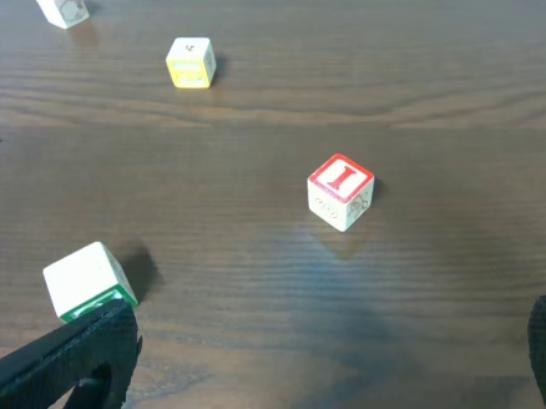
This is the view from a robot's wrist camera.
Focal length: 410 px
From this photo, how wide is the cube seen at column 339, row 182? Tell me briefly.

Looks like 41 millimetres.

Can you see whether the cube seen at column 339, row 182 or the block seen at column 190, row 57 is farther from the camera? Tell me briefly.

the block

